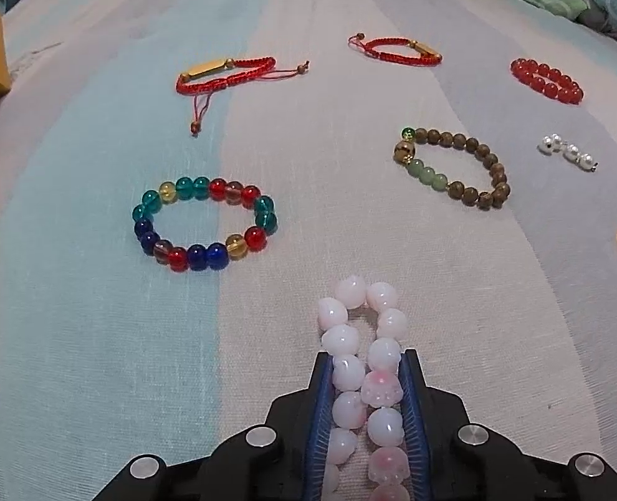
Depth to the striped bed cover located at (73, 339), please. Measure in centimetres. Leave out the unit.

14.1

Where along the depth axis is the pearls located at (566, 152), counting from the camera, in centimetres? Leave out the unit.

21.1

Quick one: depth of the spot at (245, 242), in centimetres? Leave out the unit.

16.4

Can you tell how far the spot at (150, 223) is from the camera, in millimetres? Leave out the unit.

173

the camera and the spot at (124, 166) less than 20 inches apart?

Yes.

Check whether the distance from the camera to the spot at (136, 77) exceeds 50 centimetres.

No.

